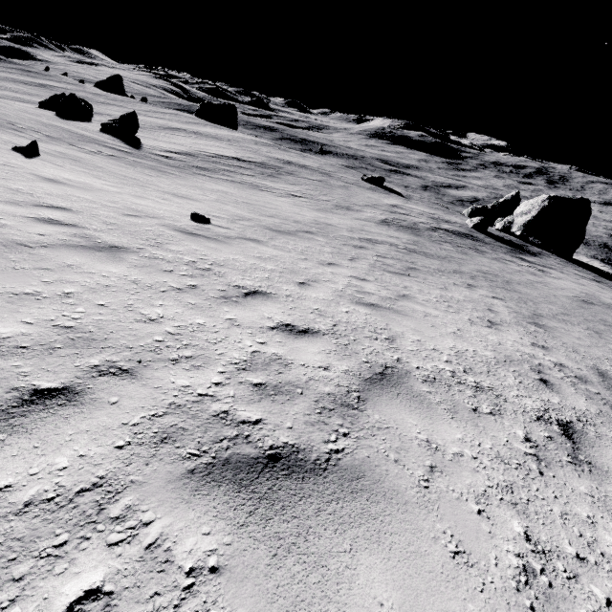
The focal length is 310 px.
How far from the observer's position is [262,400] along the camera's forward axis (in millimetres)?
2338

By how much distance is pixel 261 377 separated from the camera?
2613 millimetres

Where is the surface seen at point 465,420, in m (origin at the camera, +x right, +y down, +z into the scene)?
(1.56, 1.12, 2.99)

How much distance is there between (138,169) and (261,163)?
1921 cm

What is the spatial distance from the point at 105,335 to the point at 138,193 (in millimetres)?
8956

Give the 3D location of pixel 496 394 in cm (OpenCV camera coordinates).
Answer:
(233, 108, 374)

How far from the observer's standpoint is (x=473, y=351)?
193 inches

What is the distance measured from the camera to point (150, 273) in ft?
13.0

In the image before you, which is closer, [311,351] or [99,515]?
[99,515]

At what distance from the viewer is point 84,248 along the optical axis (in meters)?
4.07

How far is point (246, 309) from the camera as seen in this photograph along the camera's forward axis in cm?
381

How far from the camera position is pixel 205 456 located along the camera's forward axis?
1.72 meters

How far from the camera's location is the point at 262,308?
4.00 meters

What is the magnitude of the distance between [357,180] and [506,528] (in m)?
42.4

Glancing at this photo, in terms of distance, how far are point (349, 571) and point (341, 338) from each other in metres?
2.60

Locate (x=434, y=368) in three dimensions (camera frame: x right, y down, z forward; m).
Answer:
(1.62, 0.79, 3.85)

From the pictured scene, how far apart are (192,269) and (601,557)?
16.3 feet

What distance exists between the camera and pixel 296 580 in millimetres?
1315

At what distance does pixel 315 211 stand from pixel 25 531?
17.6 meters

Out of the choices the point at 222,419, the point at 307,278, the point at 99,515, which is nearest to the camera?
the point at 99,515

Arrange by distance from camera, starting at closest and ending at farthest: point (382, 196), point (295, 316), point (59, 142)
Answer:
1. point (295, 316)
2. point (59, 142)
3. point (382, 196)

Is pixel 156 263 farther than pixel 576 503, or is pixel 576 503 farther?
pixel 156 263

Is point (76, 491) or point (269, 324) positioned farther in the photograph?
point (269, 324)
